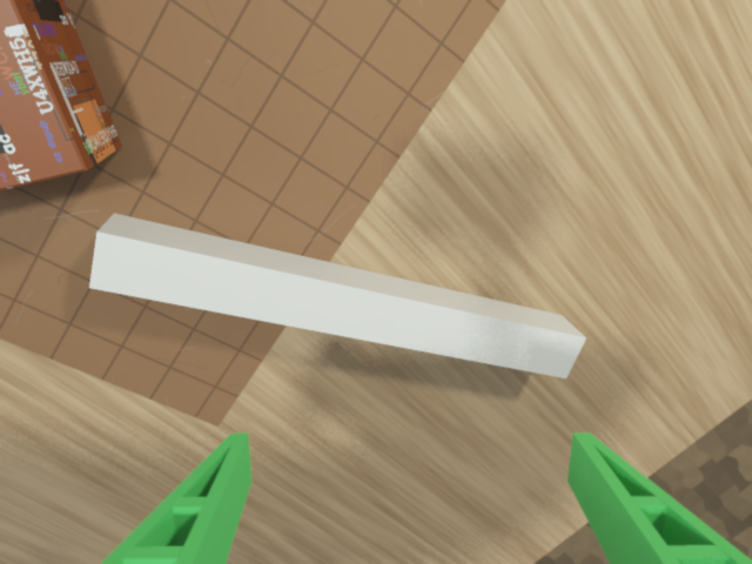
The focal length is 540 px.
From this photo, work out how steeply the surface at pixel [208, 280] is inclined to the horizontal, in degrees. 0
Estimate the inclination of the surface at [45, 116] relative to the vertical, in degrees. 90
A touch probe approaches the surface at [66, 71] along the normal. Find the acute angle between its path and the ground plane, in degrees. 0
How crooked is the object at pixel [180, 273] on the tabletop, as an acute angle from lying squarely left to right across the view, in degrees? 18
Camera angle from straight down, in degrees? 26
